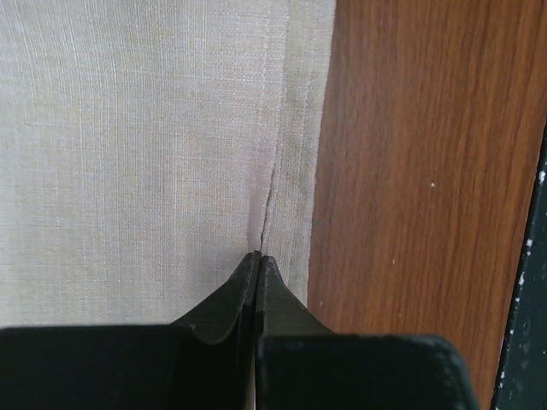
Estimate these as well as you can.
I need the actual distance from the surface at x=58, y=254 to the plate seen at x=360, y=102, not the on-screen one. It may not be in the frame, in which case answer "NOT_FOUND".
NOT_FOUND
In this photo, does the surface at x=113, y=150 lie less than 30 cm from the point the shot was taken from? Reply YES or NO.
YES
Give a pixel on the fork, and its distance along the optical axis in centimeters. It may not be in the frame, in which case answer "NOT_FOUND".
NOT_FOUND
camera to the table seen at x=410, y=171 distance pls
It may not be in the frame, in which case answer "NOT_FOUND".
It's roughly 18.4 cm from the lens.
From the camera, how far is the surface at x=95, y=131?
Approximately 14.4 cm.
